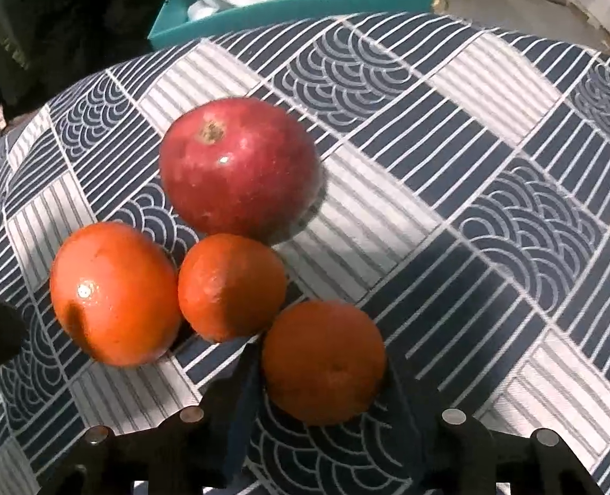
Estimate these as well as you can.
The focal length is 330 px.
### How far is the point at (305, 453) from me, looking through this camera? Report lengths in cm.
11.8

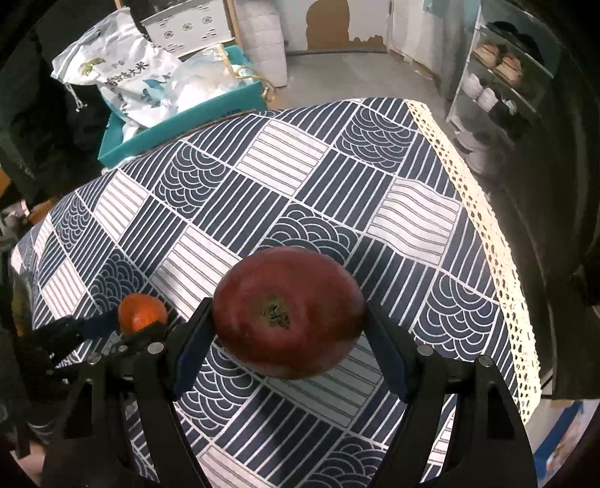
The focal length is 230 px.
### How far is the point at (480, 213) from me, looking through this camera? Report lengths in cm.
16.0

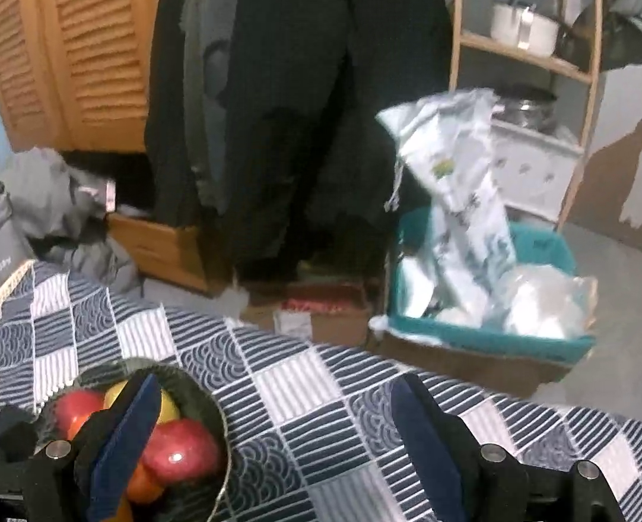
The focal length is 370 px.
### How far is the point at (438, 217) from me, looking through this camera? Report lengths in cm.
51.2

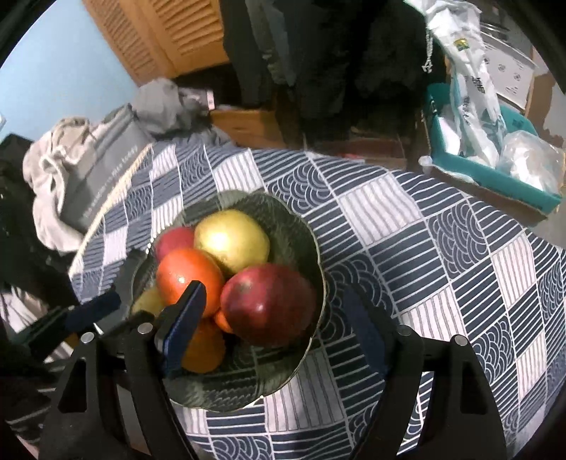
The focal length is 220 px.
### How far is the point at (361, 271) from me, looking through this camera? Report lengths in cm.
19.2

